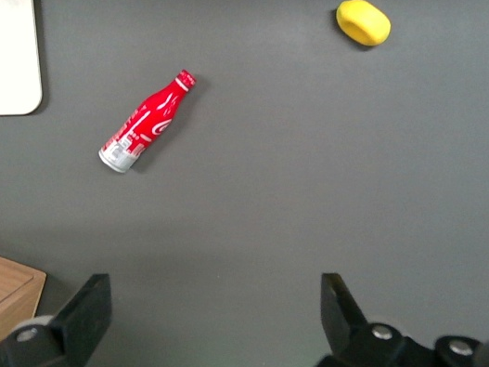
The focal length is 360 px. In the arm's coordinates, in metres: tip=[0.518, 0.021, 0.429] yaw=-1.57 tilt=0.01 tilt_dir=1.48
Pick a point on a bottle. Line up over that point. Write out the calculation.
Bottle: at (150, 119)
Where the gripper would land: (233, 155)
Gap right in the image ≈ -0.122 m
Gap up in the image ≈ 0.064 m
Image right, in the arm's axes = (cos(yaw), sin(yaw)) = (cos(-1.57), sin(-1.57)) = (0.001, -1.000)
Image up, in the arm's axes = (-sin(yaw), cos(yaw)) = (1.000, 0.001)
Move = gap right × image right + gap up × image up = -0.122 × (0.001, -1.000) + 0.064 × (1.000, 0.001) = (0.064, 0.122) m
Target = tip + move = (0.518, 0.021) + (0.064, 0.122) = (0.582, 0.143) m
Length of the move = √(0.064² + 0.122²) = 0.138 m
Lined up before the move (within 0.02 m)? 0.138 ≥ 0.02, so no
